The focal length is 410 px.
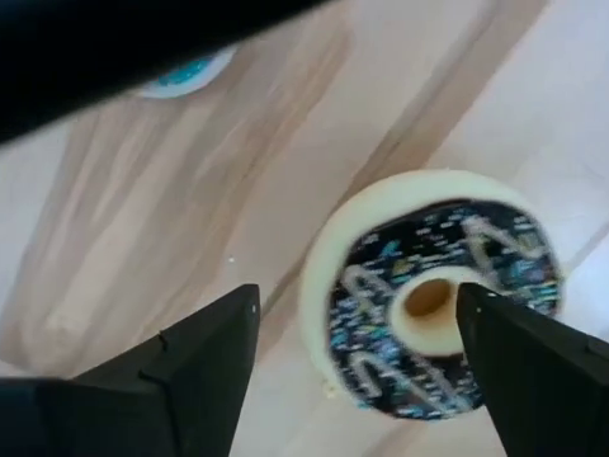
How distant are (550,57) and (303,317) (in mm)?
112

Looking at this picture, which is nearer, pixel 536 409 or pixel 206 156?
pixel 536 409

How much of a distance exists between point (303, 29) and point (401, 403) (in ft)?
0.399

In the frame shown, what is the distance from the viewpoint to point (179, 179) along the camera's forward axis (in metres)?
0.134

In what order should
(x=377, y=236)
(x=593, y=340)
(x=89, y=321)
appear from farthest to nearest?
(x=89, y=321)
(x=377, y=236)
(x=593, y=340)

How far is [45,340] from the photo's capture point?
0.153 metres

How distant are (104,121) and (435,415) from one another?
0.144 metres

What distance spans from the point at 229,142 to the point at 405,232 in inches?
2.40

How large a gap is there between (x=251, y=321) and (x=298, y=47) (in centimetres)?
7.9

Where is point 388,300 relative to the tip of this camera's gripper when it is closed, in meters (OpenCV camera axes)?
(0.010, 0.001, 0.013)

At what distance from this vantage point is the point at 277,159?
0.133 meters

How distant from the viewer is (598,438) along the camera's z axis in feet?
0.189

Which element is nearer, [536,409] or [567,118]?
[536,409]

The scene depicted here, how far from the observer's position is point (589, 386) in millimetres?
59

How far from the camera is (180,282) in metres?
0.147

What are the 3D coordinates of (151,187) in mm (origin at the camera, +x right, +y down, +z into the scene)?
(-49, -13, 135)

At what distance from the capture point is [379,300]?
0.399 feet

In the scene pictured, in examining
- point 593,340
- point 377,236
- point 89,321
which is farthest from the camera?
point 89,321

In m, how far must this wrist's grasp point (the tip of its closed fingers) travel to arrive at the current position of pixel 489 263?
0.040

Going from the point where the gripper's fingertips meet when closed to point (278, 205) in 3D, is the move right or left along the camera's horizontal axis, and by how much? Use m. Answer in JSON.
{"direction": "left", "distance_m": 0.024}

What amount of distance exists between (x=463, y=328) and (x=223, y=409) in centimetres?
6.0

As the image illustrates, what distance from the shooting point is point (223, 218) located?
139 millimetres

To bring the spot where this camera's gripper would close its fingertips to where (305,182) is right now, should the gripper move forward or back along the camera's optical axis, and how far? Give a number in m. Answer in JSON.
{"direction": "forward", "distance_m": 0.027}

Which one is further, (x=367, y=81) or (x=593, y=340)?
(x=367, y=81)

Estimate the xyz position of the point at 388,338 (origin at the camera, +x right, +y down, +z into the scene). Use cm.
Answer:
(2.6, 3.4, 12.6)

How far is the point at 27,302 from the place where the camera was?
148 mm

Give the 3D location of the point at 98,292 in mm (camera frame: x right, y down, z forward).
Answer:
(-72, 22, 147)
